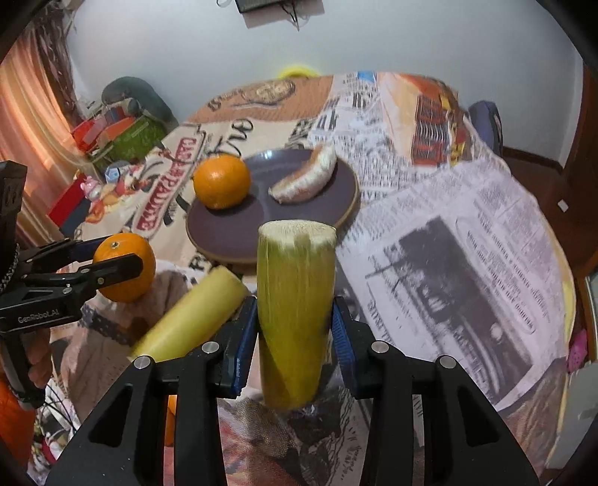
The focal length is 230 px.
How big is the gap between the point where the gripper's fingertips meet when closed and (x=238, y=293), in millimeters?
63

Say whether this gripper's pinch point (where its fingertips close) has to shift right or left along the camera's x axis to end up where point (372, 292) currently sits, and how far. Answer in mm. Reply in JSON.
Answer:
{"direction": "right", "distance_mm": 63}

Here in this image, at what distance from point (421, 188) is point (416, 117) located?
177 mm

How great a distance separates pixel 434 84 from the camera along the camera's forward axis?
35.4cm

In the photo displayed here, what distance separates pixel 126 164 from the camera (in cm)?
60.1

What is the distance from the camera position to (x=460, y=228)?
0.181 m

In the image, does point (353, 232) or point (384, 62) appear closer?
point (353, 232)

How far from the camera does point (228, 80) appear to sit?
1062 millimetres

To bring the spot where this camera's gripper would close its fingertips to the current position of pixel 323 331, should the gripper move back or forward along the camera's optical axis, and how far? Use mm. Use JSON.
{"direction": "back", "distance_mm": 27}

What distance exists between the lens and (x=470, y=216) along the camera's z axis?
0.602 feet

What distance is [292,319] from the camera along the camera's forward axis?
0.313 feet

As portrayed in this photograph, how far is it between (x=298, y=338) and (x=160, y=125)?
1.751 meters

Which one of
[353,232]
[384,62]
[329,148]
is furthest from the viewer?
[384,62]

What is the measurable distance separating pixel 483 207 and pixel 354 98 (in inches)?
12.24

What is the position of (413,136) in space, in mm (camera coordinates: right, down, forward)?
(178, -162, 276)

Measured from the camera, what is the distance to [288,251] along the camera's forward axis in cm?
8.8

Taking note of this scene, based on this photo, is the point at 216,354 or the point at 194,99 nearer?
the point at 216,354

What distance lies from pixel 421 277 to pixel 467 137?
0.294m

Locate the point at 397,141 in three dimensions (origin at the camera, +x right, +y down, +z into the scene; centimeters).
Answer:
(14.8, -14.9, 27.7)

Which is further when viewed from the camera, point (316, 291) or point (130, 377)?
point (316, 291)

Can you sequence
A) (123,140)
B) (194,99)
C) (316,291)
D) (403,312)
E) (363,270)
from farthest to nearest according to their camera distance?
1. (194,99)
2. (123,140)
3. (363,270)
4. (403,312)
5. (316,291)

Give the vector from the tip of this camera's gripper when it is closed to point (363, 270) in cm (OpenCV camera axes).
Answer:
(5.8, -1.7, 5.8)

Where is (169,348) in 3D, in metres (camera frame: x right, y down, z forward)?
(-0.084, 0.069, 0.131)

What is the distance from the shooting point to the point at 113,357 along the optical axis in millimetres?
166

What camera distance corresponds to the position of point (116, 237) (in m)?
0.156

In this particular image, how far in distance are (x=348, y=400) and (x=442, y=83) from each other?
2.254 ft
